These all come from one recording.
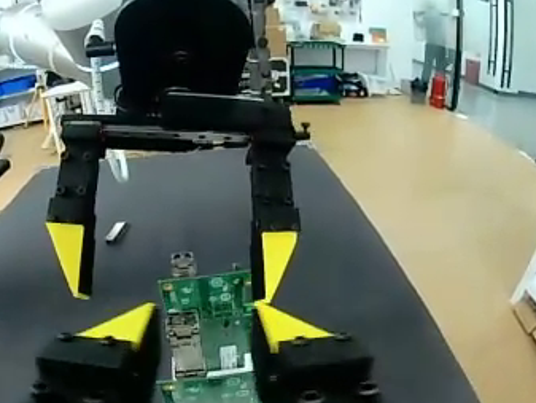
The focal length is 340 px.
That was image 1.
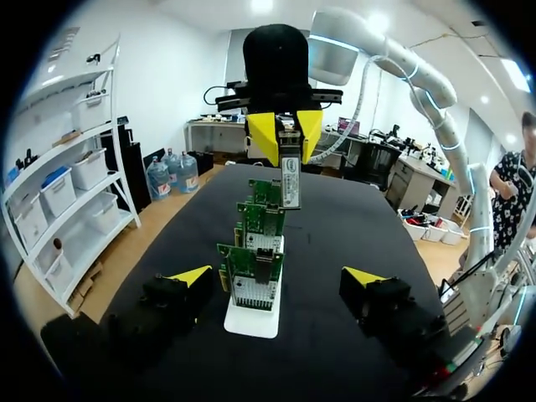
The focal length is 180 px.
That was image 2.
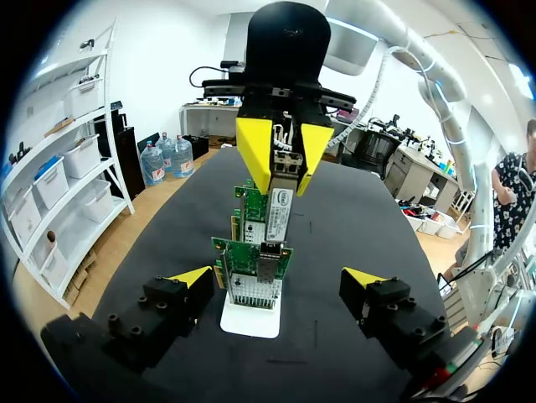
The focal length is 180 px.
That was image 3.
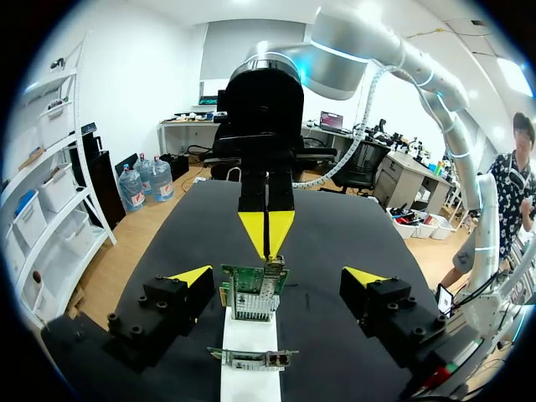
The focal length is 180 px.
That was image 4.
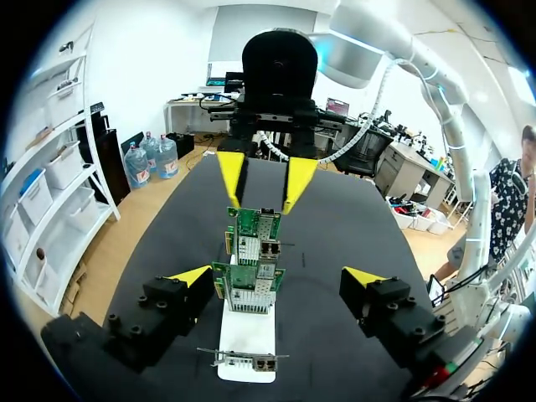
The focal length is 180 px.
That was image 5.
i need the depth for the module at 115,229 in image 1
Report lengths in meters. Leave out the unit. 0.482
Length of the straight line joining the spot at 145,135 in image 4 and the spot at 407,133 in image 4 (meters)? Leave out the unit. 4.316
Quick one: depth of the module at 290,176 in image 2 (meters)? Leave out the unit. 0.128
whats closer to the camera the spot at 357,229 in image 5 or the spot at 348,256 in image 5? spot at 348,256 in image 5
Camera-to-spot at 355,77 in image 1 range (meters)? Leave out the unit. 4.022
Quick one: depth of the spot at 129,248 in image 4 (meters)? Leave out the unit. 1.070
